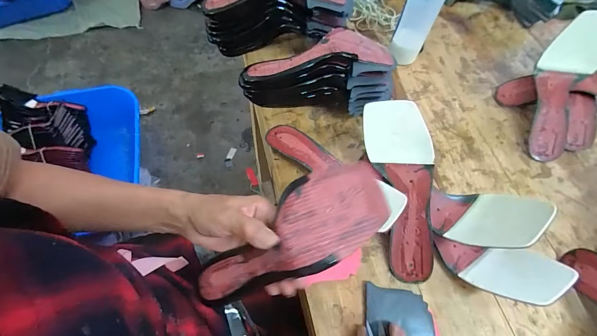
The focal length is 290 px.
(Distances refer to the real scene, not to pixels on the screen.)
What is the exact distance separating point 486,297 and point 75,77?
1676mm

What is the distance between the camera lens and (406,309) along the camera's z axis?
36.3 centimetres

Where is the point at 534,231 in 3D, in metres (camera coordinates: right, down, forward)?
(0.259, 0.070, 0.323)

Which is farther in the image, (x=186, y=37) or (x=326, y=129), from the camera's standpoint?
(x=186, y=37)

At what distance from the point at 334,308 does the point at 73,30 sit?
1784 mm

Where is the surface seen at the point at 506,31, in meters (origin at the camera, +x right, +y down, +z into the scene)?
(0.454, -0.298, 0.641)

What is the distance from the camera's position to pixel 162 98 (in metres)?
1.325

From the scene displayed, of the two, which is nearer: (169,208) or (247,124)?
(169,208)

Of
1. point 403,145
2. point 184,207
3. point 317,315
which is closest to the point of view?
point 184,207

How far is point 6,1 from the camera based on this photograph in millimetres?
1330

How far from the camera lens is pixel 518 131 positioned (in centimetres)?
51.6

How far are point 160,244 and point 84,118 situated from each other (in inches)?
37.19

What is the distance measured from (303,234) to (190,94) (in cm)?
125.5

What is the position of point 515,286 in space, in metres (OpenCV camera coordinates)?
(0.252, 0.137, 0.341)

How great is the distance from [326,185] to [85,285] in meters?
0.208

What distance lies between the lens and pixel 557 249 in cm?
42.7

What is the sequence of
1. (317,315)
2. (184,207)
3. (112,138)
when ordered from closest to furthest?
(184,207) < (317,315) < (112,138)

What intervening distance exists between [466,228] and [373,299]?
0.500 ft

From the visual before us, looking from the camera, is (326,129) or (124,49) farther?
(124,49)

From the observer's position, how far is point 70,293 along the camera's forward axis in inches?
7.65

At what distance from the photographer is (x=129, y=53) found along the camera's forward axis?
144.1 centimetres

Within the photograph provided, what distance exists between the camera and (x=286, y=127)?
47.4 centimetres

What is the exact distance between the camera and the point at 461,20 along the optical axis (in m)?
0.658
